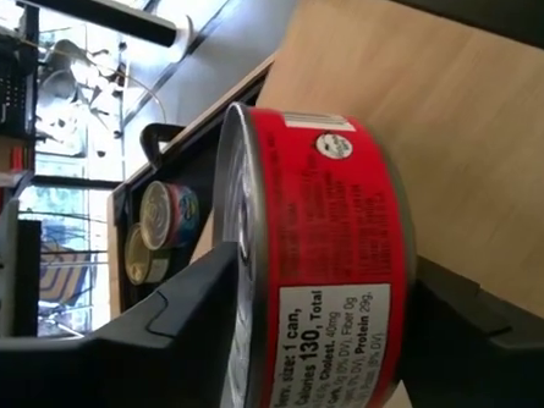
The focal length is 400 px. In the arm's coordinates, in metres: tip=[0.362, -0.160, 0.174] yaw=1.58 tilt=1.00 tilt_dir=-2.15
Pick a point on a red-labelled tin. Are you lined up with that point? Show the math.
Red-labelled tin: at (322, 254)
Going straight down, the gripper lands at: (377, 254)
Gap right in the picture ≈ 0.026 m, after correcting for the viewing angle (in raw pixels, the point is left of the landing spot)
Gap up in the picture ≈ 0.003 m
Picture right, in the arm's axes = (cos(yaw), sin(yaw)) = (cos(1.58), sin(1.58)) = (-0.009, 1.000)
Picture up, in the arm's axes = (-sin(yaw), cos(yaw)) = (-1.000, -0.009)
Move = gap right × picture right + gap up × picture up = 0.026 × (-0.009, 1.000) + 0.003 × (-1.000, -0.009) = (-0.003, 0.026) m
New position = tip + move = (0.362, -0.160) + (-0.003, 0.026) = (0.359, -0.134) m
Length of the move = √((-0.003)² + 0.026²) = 0.026 m
Lined up (within 0.02 m)? 0.026 ≥ 0.02, so no
